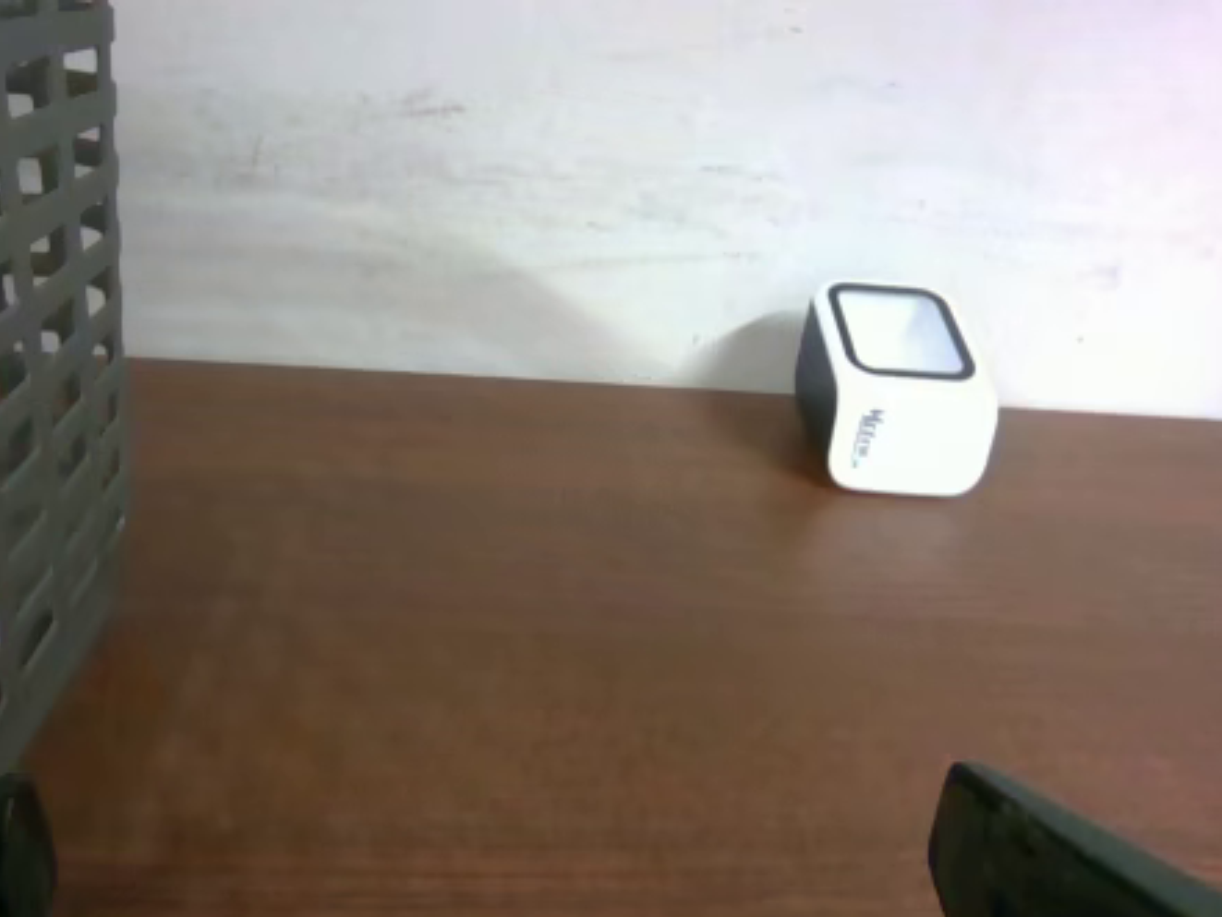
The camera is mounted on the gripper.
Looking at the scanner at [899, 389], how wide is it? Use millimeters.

111 mm

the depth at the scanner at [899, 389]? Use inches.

19.2 in

